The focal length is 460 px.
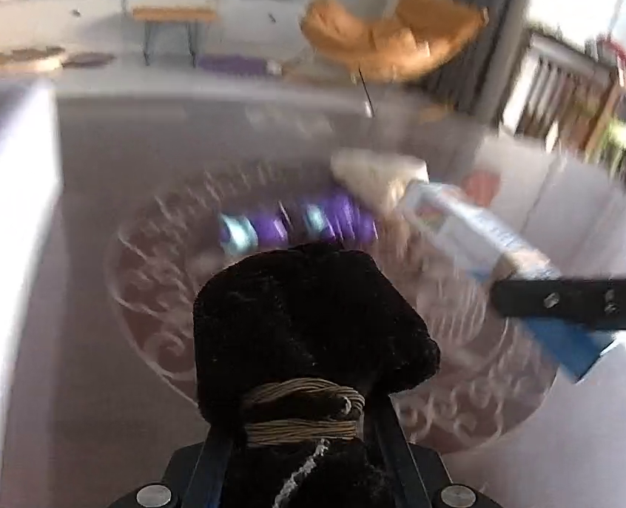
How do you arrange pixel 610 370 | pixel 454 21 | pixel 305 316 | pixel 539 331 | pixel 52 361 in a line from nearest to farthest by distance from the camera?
pixel 305 316 < pixel 539 331 < pixel 52 361 < pixel 610 370 < pixel 454 21

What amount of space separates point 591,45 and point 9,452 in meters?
2.72

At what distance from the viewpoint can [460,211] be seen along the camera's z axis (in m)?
0.22

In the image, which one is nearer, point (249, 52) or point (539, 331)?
point (539, 331)

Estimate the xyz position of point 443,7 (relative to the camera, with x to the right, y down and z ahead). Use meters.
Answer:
(0.673, -1.279, 2.041)

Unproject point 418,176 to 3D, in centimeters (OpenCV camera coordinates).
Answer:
(8.6, -6.4, 36.3)

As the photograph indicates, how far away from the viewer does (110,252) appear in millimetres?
291

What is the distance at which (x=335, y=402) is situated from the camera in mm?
98

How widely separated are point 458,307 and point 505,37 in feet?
8.20

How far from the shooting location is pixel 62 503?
0.15m

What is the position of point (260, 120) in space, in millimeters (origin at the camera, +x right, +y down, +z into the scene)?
(-60, -155, 508)

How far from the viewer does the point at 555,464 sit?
21.8 centimetres

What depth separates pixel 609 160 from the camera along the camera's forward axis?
1.97 m

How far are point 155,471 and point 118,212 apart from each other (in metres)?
0.21

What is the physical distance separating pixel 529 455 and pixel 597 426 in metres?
0.07

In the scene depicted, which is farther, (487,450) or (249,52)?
(249,52)

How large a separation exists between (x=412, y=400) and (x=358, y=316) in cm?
14.9

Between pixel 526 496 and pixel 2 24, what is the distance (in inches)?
117.56

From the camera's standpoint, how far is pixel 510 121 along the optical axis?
7.817ft

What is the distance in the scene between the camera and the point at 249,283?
0.12 metres

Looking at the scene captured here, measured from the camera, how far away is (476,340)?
0.942 feet

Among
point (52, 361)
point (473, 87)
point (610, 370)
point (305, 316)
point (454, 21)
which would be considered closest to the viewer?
point (305, 316)
